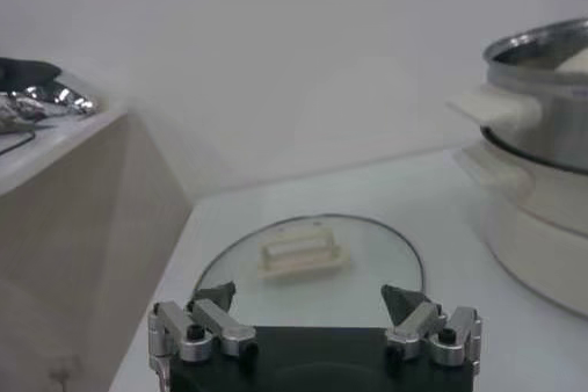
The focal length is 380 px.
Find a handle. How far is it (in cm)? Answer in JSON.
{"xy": [499, 109], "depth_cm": 30.5}
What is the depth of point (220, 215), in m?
0.66
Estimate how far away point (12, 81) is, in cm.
58.8
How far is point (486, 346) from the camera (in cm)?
34.1
